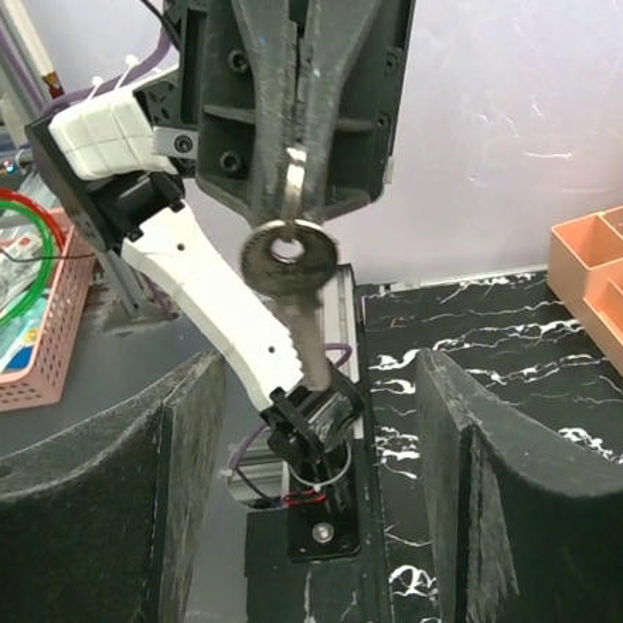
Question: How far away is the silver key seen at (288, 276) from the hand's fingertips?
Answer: Around 0.032 m.

